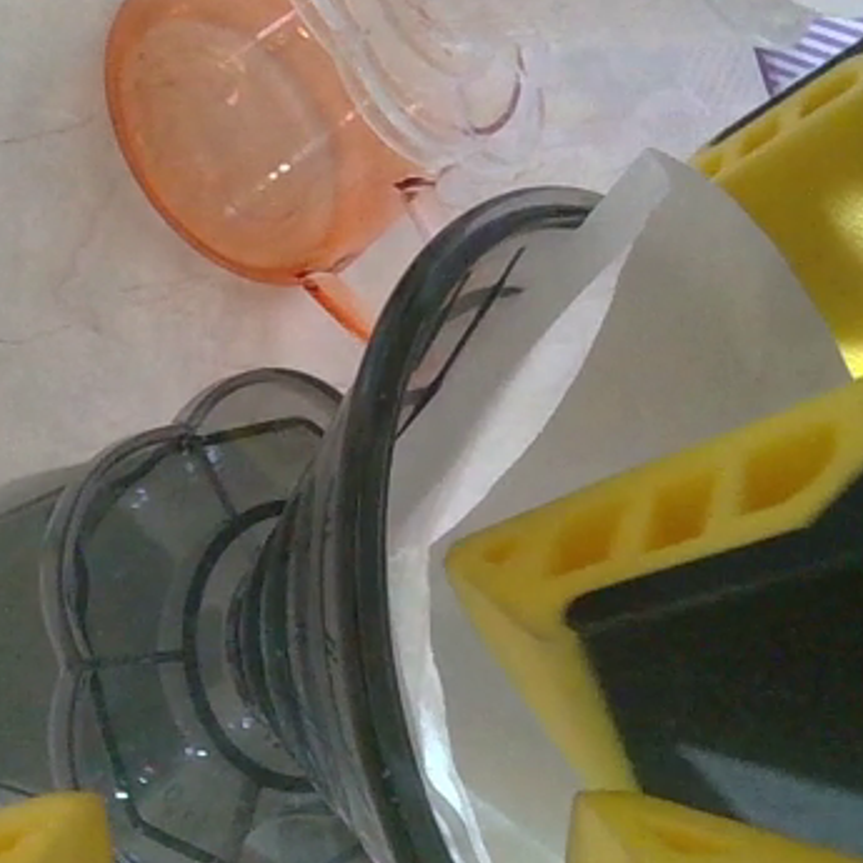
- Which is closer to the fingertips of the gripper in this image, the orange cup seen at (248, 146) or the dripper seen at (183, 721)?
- the dripper
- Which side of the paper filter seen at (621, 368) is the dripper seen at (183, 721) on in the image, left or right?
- left
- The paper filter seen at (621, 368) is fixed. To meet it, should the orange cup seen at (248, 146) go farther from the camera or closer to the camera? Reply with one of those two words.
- closer
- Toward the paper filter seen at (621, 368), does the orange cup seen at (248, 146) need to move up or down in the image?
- down
